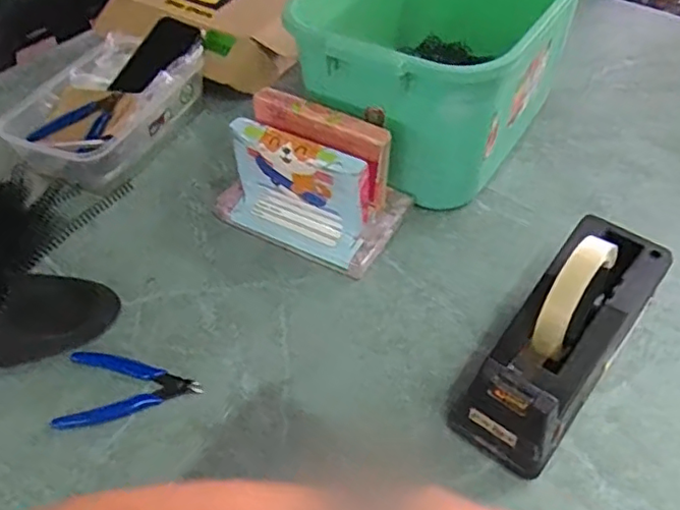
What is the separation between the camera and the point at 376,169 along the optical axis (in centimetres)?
60.3

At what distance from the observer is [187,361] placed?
1.858 feet

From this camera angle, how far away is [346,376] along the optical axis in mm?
543

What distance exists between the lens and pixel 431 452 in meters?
0.500

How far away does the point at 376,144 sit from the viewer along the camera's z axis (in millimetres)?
578

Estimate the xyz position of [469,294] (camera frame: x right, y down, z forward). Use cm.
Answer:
(12.5, 3.8, 59.6)

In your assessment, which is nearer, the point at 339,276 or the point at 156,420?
the point at 156,420

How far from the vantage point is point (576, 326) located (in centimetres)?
46.7

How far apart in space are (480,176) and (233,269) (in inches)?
11.19

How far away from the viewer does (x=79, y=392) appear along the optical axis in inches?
21.09

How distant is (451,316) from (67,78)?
1.994 ft

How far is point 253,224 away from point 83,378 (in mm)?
231

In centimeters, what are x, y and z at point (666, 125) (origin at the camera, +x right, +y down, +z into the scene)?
(40.0, -15.9, 76.3)

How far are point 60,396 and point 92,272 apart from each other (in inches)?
6.26

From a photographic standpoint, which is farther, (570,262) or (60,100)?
(60,100)

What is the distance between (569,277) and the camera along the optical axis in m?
0.456

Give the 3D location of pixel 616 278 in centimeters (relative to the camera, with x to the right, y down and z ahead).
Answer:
(21.9, 1.9, 49.3)

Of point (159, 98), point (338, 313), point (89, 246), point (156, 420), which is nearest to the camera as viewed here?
point (156, 420)

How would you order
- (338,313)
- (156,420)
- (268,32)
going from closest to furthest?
1. (156,420)
2. (338,313)
3. (268,32)

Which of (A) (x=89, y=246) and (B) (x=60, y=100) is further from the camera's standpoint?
(B) (x=60, y=100)

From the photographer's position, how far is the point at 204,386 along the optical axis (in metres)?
0.543

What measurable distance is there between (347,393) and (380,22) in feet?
1.754

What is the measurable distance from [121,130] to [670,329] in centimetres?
61.6
